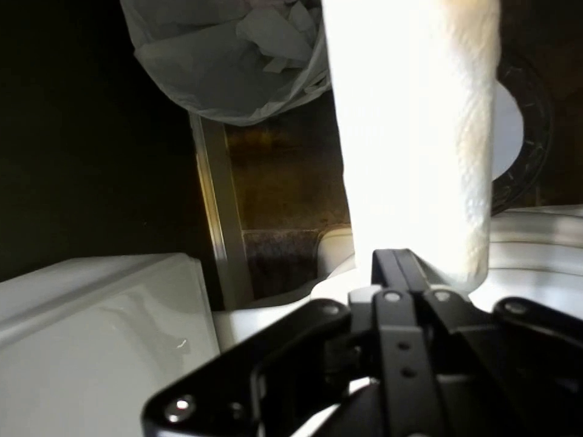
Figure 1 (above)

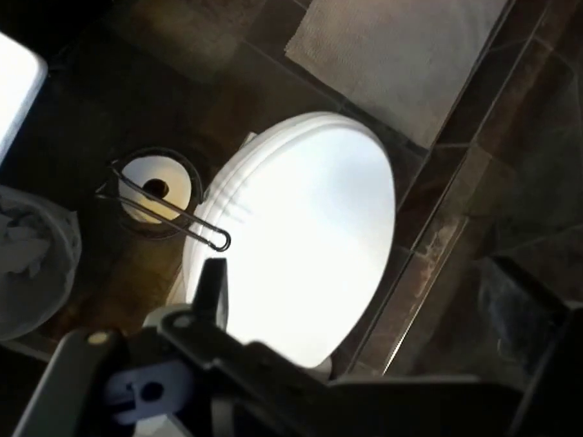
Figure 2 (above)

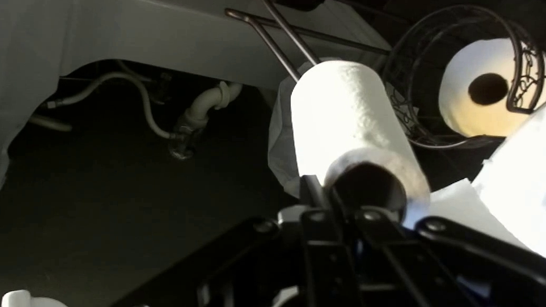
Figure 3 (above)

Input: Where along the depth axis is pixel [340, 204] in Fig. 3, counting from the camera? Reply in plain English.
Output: Maybe 14.5 cm.
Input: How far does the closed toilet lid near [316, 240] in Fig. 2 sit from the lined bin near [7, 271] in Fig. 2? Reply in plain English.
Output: 63.9 cm or so.
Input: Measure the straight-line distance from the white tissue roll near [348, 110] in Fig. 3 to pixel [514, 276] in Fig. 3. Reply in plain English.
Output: Best guess: 9.1 cm.
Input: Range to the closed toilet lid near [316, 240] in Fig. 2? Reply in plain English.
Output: Estimated at 85.1 cm.
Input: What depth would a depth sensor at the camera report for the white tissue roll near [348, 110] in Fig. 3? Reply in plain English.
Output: That's 17.3 cm.
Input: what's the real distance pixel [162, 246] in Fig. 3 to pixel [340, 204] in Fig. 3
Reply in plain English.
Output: The distance is about 58.2 cm.
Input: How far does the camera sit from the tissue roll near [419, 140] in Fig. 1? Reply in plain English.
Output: Estimated at 15.6 cm.
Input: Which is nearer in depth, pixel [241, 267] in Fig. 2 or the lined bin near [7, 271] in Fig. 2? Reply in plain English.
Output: It looks like pixel [241, 267] in Fig. 2 is nearer.
